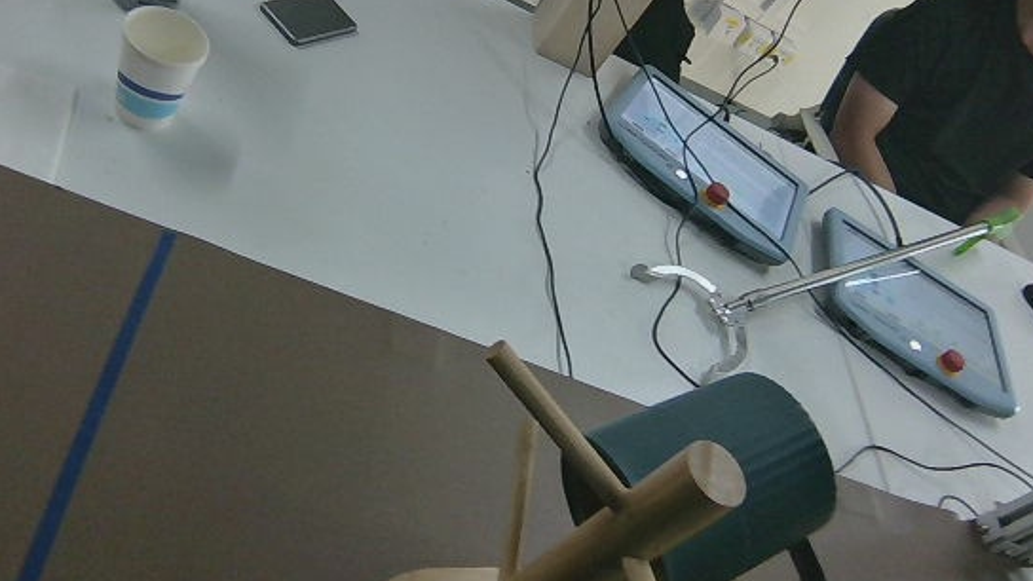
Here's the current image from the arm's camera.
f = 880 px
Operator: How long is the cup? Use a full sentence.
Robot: Tip to tip, the cup measures about 110 mm.
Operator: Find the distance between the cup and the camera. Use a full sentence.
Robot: The cup has a depth from the camera of 766 mm.
